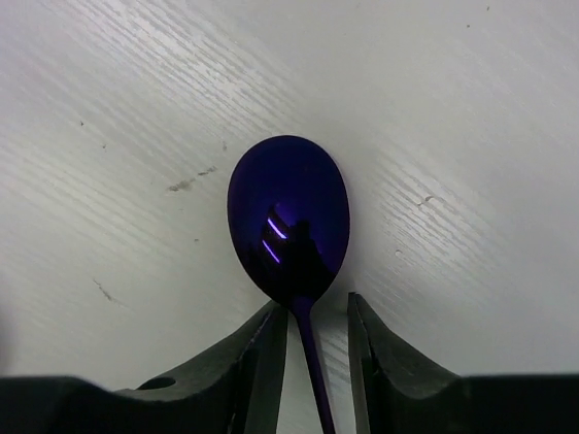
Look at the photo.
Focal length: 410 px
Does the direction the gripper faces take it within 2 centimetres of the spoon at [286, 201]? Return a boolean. false
